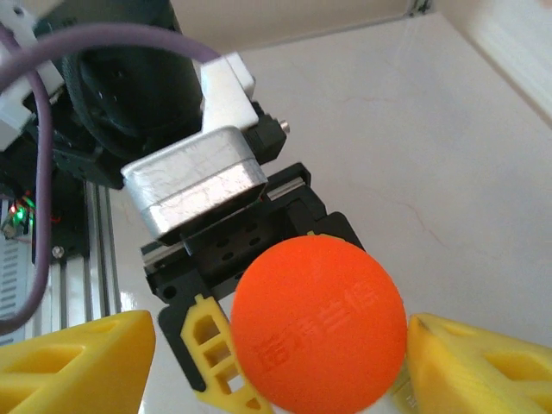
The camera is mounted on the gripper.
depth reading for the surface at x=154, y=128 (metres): 0.188
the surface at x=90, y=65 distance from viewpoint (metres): 0.155
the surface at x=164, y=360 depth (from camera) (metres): 0.382
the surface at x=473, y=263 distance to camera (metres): 0.438
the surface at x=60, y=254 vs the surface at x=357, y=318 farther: surface at x=60, y=254
